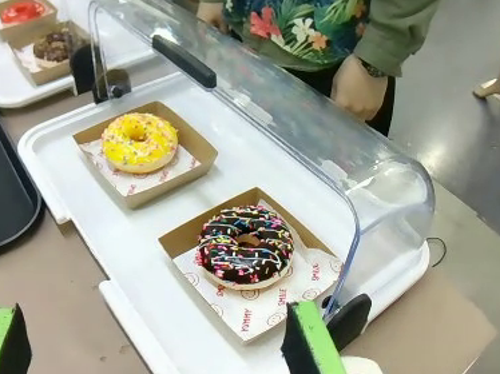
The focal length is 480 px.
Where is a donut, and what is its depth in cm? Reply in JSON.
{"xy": [246, 242], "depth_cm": 45.9}
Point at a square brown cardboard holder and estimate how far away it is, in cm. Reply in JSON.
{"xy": [190, 138], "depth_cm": 61.0}
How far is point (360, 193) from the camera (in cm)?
33.0
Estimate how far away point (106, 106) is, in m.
0.672
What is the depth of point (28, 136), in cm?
62.5
